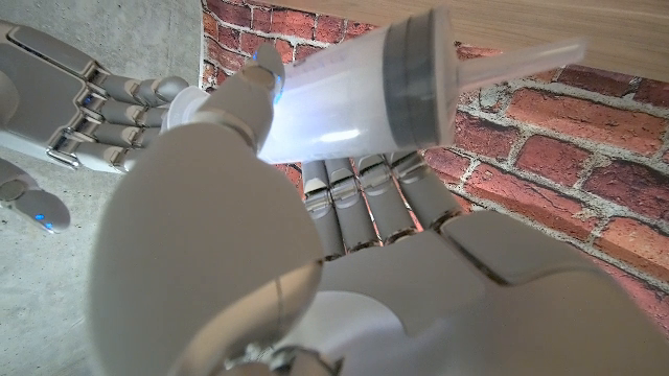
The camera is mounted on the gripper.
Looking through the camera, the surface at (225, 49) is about 86.6 centimetres away.
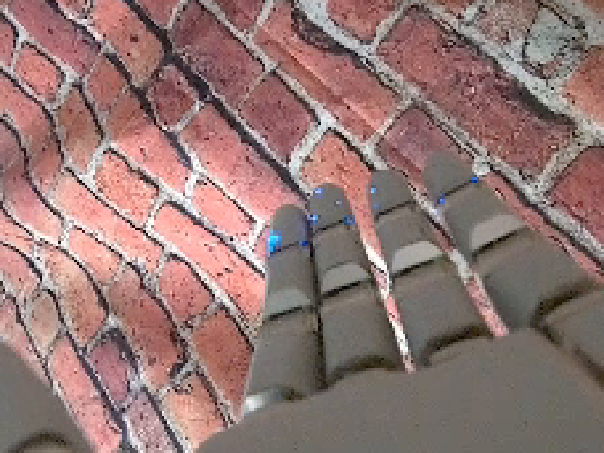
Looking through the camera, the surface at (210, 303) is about 75.1 centimetres away.
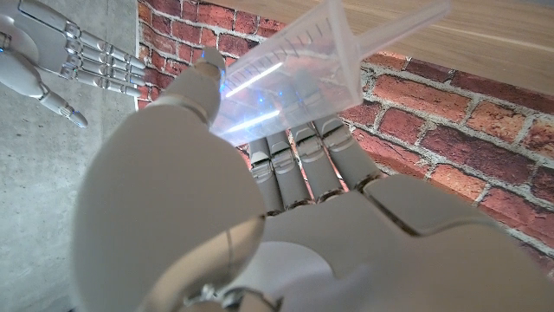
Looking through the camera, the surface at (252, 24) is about 66.0 centimetres away.
